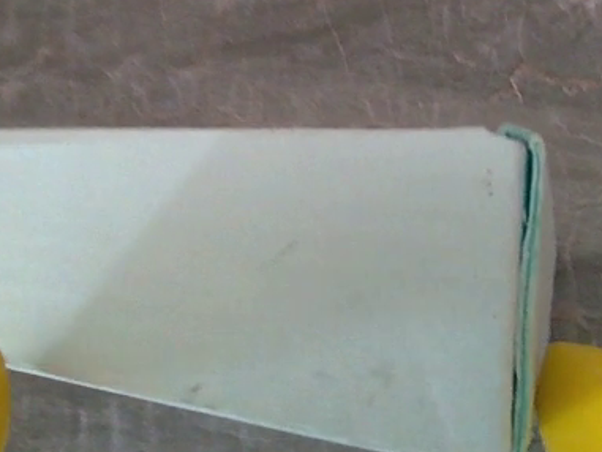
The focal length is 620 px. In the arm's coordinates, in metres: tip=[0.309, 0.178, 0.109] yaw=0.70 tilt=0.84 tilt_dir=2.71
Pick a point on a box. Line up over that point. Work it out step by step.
Box: at (187, 274)
Going straight down, the gripper lands at: (272, 374)
Offset right in the picture ≈ -0.007 m
Offset up in the picture ≈ 0.014 m
Picture right, in the arm's axes = (cos(yaw), sin(yaw)) = (cos(0.70), sin(0.70)) = (0.765, 0.644)
Picture up, in the arm's axes = (-sin(yaw), cos(yaw)) = (-0.644, 0.765)
Move = offset right × picture right + offset up × picture up = -0.007 × (0.765, 0.644) + 0.014 × (-0.644, 0.765) = (-0.014, 0.006) m
New position = tip + move = (0.309, 0.178) + (-0.014, 0.006) = (0.295, 0.184) m
Distance to move = √((-0.014)² + 0.006²) = 0.015 m
Lined up to begin with (within 0.02 m)? 0.015 < 0.02, so yes
